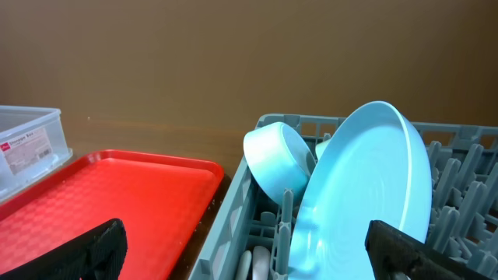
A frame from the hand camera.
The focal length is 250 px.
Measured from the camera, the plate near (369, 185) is 225 millimeters away.
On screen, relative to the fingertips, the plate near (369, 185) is higher.
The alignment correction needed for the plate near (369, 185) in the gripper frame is 109 millimeters right and 60 millimeters down.
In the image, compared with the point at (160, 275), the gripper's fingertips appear higher.
